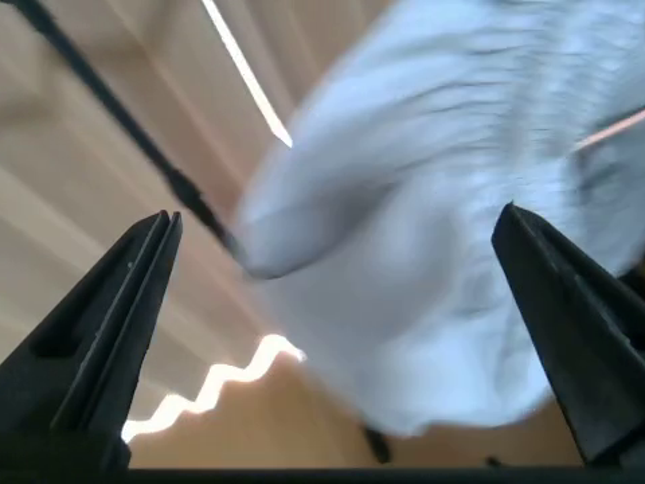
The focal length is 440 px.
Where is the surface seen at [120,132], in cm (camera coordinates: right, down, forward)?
(-31.8, -17.2, 68.2)

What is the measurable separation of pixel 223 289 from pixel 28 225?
457 millimetres

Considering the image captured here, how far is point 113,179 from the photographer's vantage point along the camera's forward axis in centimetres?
75.9

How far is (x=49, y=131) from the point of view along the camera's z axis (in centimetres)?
65.9

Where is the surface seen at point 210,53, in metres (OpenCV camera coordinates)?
(-0.169, -0.285, 0.660)

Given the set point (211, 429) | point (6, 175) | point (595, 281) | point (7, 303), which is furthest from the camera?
point (211, 429)

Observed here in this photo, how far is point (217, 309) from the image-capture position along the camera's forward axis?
1.108 meters

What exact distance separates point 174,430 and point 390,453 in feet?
2.305

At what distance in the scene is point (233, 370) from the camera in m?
1.327

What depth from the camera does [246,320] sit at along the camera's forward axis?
1197mm

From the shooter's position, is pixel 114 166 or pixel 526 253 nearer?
pixel 526 253

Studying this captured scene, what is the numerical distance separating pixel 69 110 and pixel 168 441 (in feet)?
3.532

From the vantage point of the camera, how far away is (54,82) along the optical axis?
62.8cm

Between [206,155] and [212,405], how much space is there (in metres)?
0.876

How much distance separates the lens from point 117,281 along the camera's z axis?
0.119m

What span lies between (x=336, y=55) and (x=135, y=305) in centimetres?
72.9

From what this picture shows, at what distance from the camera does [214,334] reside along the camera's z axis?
45.70 inches

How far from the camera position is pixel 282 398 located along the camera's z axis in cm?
129.9

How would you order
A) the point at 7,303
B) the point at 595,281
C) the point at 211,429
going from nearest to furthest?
the point at 595,281
the point at 7,303
the point at 211,429

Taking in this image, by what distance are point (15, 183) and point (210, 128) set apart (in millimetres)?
321

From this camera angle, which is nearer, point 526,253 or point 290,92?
point 526,253

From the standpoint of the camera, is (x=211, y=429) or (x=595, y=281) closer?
(x=595, y=281)

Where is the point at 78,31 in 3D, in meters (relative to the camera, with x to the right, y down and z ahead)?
(-0.332, -0.287, 0.585)
